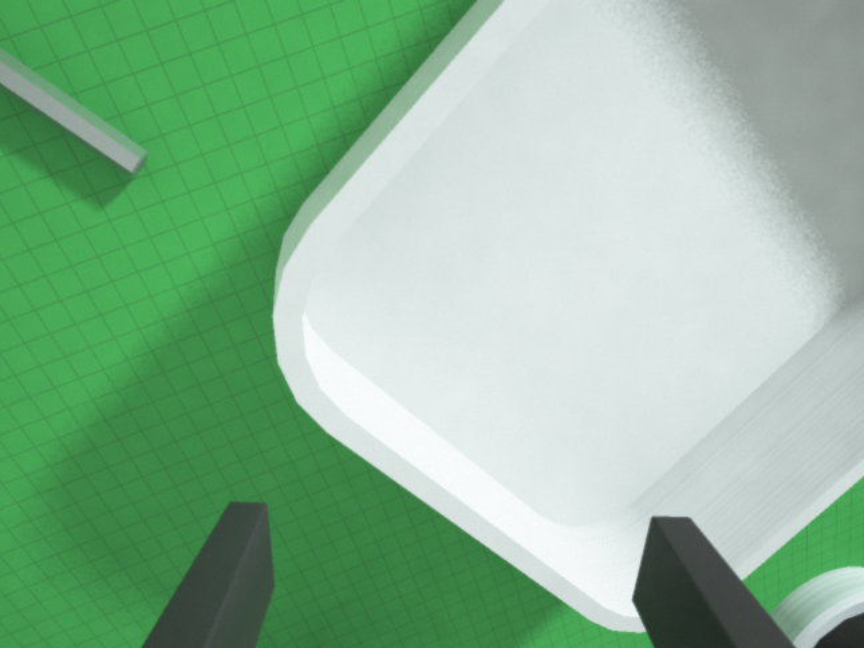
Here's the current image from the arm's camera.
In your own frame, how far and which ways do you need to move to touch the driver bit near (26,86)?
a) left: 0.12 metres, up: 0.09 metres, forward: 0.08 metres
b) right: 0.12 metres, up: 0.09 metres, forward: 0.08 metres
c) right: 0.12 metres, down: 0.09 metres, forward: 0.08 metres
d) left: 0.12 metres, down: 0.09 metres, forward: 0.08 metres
a) left: 0.12 metres, up: 0.09 metres, forward: 0.08 metres
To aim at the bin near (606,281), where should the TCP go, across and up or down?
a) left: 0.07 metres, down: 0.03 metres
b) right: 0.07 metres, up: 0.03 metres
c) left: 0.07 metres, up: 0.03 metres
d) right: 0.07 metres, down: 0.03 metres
b) right: 0.07 metres, up: 0.03 metres
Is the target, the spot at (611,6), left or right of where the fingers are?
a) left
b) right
b) right
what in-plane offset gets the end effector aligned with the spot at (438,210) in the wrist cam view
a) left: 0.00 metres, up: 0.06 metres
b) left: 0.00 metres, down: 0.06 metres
a) left: 0.00 metres, up: 0.06 metres
